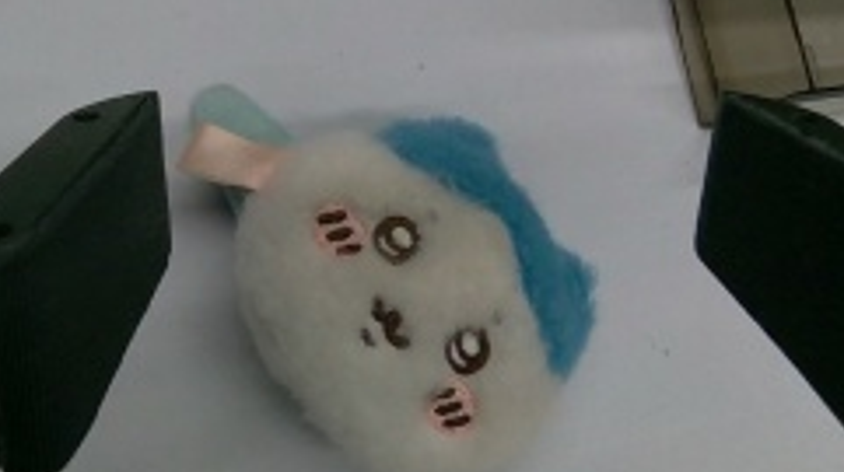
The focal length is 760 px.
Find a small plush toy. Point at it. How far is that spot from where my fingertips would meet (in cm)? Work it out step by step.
Where the fingertips would meet: pixel (453, 146), depth ≈ 11.2 cm
Small plush toy: pixel (414, 288), depth ≈ 12.0 cm
Ahead = object depth - fingertip depth = 12.0 - 11.2 = 0.8 cm
Right of the fingertips ≈ -0.5 cm
Down from the fingertips ≈ 2.3 cm
Distance = √(ahead² + right² + down²) = √(0.8² + (-0.5)² + 2.3²) = 2.5 cm
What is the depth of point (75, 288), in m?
0.077
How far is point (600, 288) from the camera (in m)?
0.166
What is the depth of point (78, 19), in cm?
15.0
